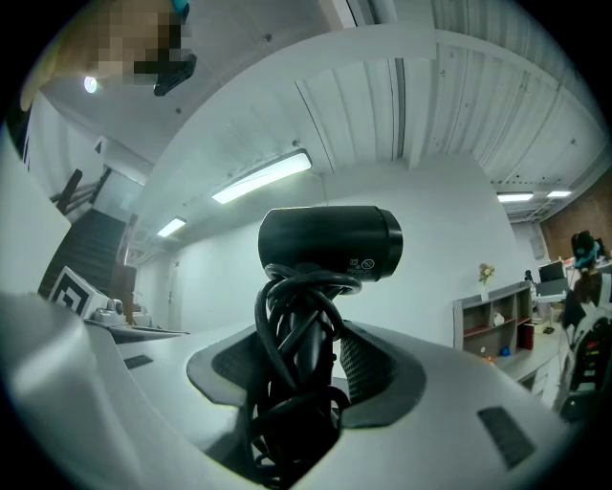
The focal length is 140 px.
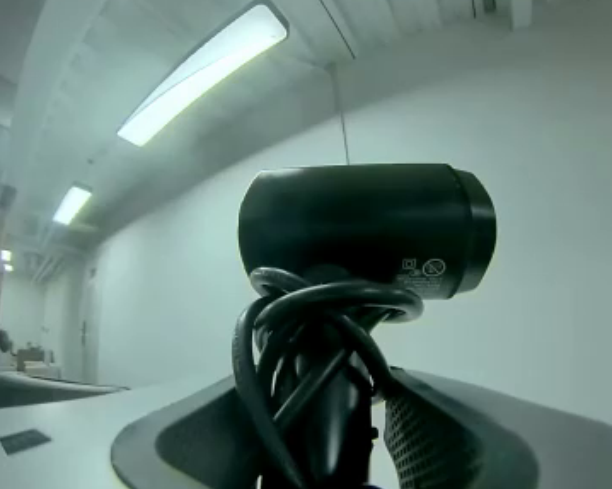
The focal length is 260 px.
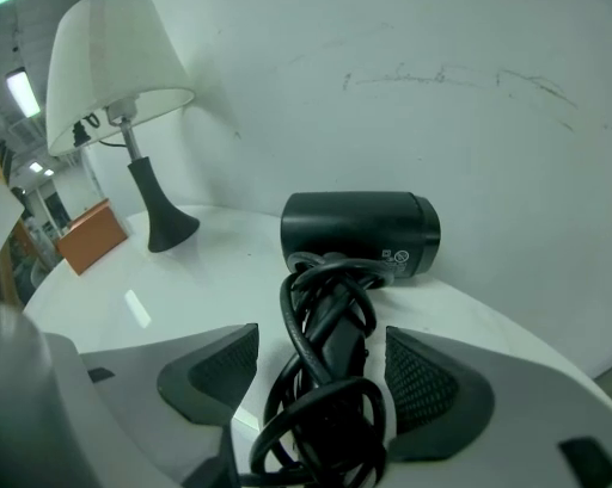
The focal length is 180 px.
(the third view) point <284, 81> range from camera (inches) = 5.8
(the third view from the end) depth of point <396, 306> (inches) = 40.4
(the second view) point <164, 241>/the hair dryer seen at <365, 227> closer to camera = hair dryer seen at <365, 227>
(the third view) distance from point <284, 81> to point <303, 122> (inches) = 2.0
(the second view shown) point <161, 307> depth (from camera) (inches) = 67.2
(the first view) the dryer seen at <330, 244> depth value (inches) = 4.5
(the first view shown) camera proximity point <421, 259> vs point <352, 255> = point <352, 255>
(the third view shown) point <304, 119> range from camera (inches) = 6.5
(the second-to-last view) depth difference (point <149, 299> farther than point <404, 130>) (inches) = 32.4
